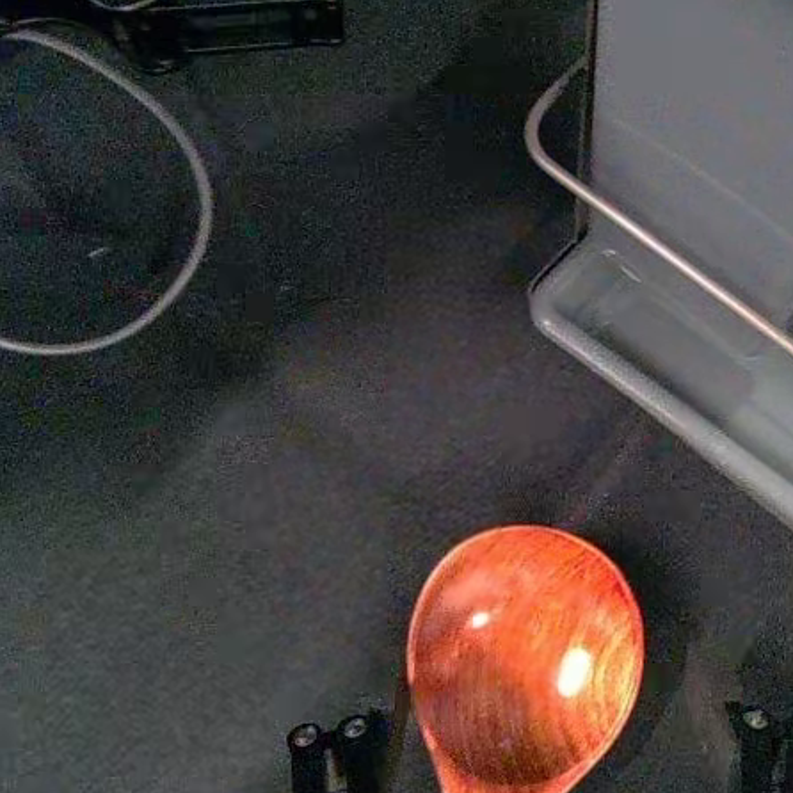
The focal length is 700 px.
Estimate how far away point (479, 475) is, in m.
0.221
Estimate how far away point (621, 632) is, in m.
0.180
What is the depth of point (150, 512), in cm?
22.5
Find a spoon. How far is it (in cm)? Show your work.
Pixel: (527, 628)
Edge pixels: (412, 689), (642, 645)
Span in pixels = √((642 − 412)² + (689 − 645)²) = 234 px
Real span ≈ 6.2 cm
Depth = focal length × real span ÷ span in pixels = 700 × 6.2 ÷ 234 = 18.5 cm
